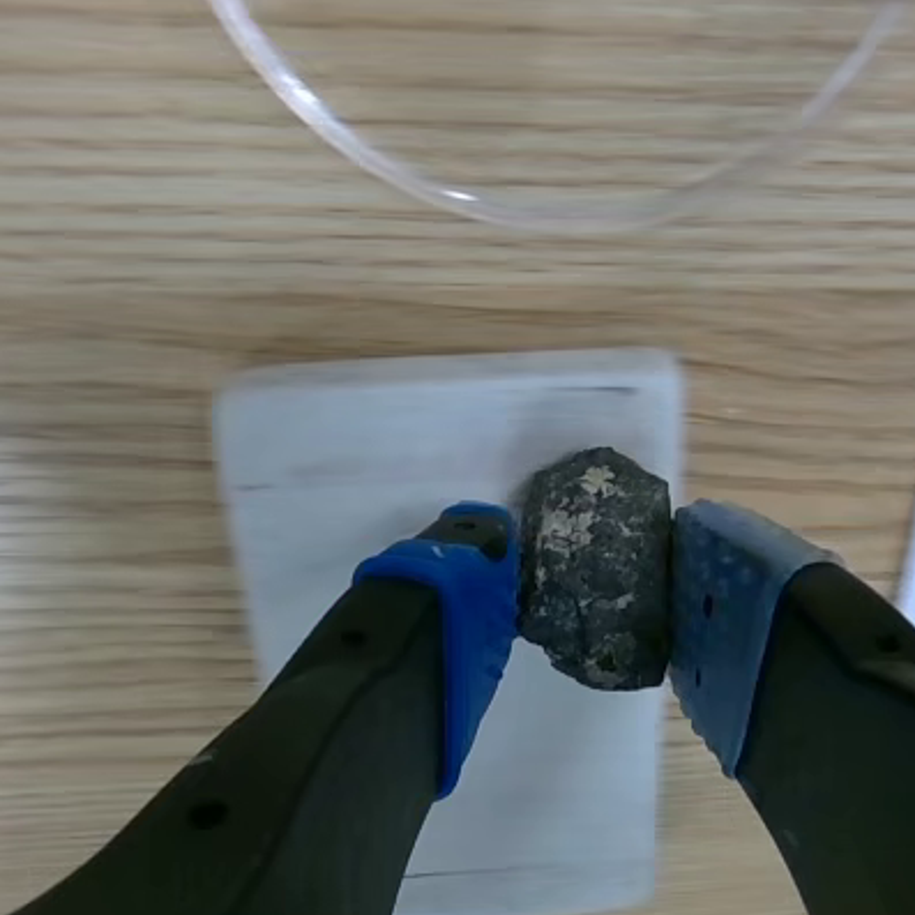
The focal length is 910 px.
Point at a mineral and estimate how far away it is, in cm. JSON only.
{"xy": [598, 565], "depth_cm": 12.8}
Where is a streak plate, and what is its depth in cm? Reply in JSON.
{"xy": [374, 475], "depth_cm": 11.7}
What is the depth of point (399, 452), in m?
0.12
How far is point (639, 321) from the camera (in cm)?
12.5
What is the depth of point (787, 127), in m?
0.12
